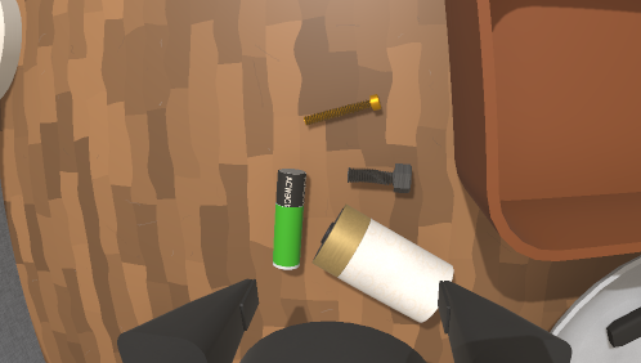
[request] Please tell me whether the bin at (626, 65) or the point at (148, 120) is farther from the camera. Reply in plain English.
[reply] Given the bin at (626, 65) and the point at (148, 120), the farther one from the lens is the point at (148, 120).
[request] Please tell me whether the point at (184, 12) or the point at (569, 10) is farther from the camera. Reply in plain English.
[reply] Given the point at (184, 12) and the point at (569, 10), the farther one from the lens is the point at (184, 12).
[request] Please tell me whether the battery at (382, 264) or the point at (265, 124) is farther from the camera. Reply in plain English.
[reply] Given the battery at (382, 264) and the point at (265, 124), the farther one from the lens is the point at (265, 124).
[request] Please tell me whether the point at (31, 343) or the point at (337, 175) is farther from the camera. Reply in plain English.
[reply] Given the point at (31, 343) and the point at (337, 175), the farther one from the lens is the point at (31, 343).
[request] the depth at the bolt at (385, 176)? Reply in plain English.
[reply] The camera is separated from the bolt at (385, 176) by 8.0 in.
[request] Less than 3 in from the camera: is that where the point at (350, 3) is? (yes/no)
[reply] no
